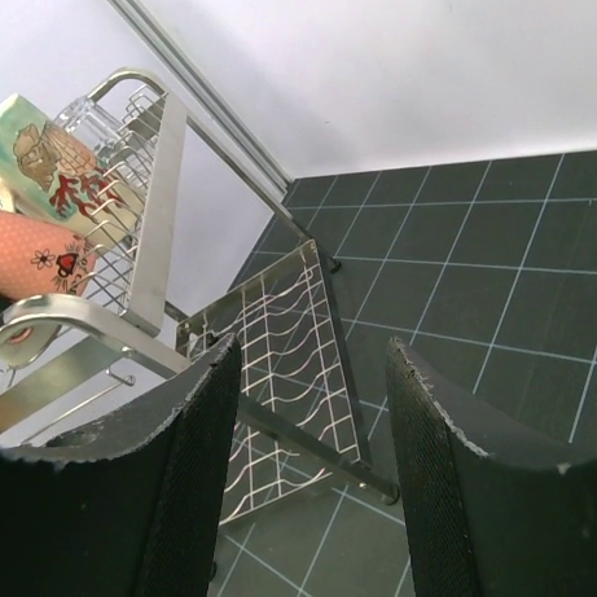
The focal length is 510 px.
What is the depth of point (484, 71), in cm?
65.2
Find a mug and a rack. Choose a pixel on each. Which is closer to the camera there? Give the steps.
Mug: pixel (22, 257), depth ≈ 36.1 cm
Rack: pixel (301, 435), depth ≈ 43.6 cm
Compare the depths: 36.1 < 43.6
Answer: mug
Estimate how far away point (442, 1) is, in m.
0.60
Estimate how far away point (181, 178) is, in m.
0.91
